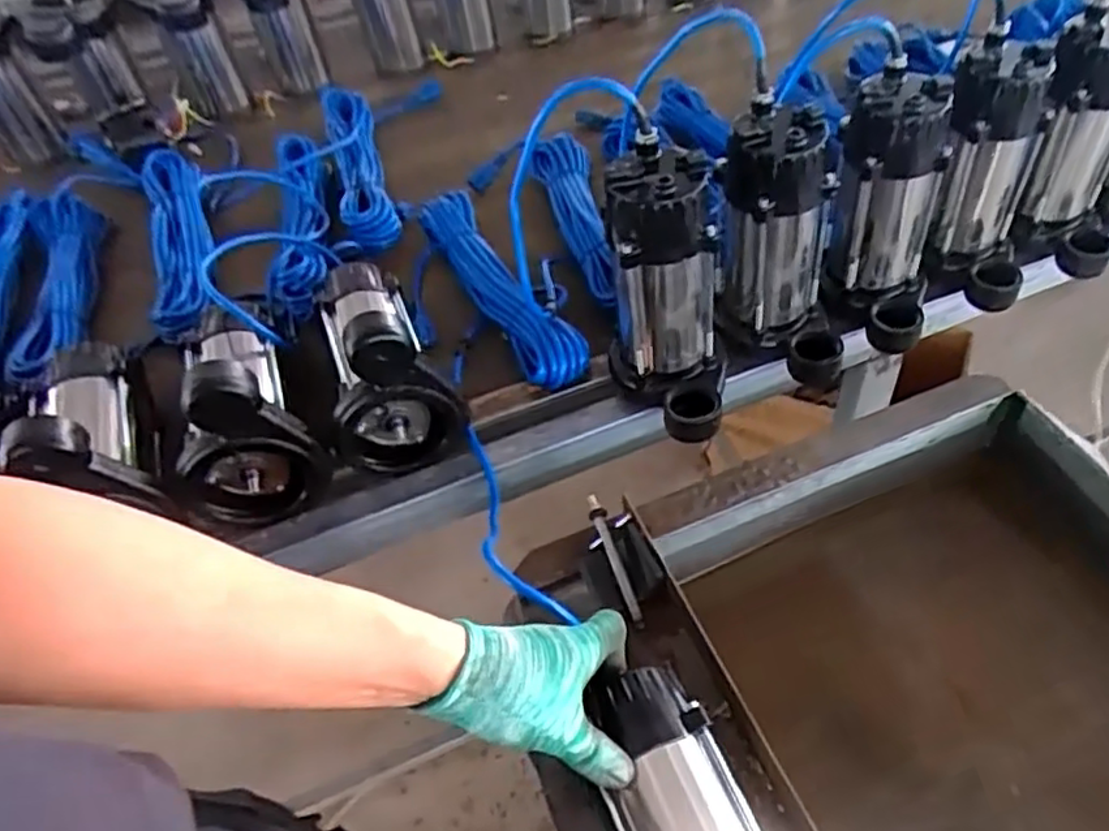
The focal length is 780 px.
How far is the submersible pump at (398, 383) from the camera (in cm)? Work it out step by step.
Edges: (330, 274), (435, 463)
Physical size ≈ 21.3 cm
Size in pixels = √((435 − 330)² + (463 − 274)²) = 216 px
Distance from the camera = focal length × physical size / size in pixels = 780 × 21.3 / 216 = 76.9 cm
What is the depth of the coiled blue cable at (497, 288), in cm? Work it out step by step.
Edges: (439, 195), (574, 385)
Physical size ≈ 26.9 cm
Size in pixels = √((574 − 439)² + (385 − 195)²) = 233 px
Distance from the camera = focal length × physical size / size in pixels = 780 × 26.9 / 233 = 90.1 cm
